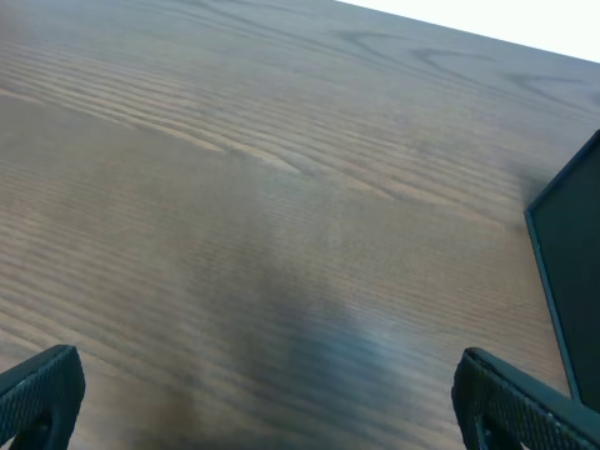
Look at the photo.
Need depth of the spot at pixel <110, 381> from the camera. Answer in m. 0.195 m.
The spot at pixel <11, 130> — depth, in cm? 29.0 cm.
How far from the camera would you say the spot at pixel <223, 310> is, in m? 0.231 m.
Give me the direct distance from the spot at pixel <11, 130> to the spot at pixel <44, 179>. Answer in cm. 6.3 cm.
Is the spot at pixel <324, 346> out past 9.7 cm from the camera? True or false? True.
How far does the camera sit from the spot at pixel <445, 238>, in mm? 300 mm.
